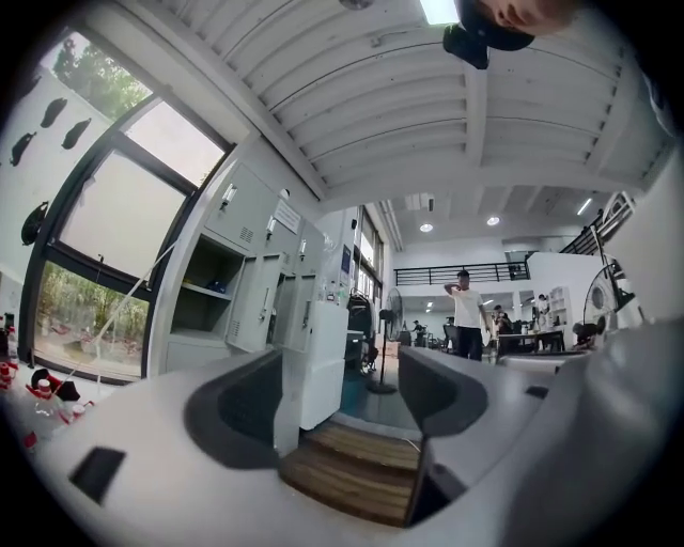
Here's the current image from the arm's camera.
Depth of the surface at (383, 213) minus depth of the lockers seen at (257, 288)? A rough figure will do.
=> Roughly 4796 mm.
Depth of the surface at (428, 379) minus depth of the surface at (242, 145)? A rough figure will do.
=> Roughly -988 mm.
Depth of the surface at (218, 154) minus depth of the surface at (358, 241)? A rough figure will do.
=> Roughly -2988 mm.
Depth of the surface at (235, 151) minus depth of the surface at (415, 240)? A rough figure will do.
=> Roughly -5146 mm.
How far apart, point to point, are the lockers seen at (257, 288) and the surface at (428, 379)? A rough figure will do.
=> About 698 mm apart.
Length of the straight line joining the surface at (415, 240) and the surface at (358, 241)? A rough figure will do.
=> Approximately 3284 mm.
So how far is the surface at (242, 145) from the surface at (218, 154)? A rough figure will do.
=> Around 340 mm, point to point.
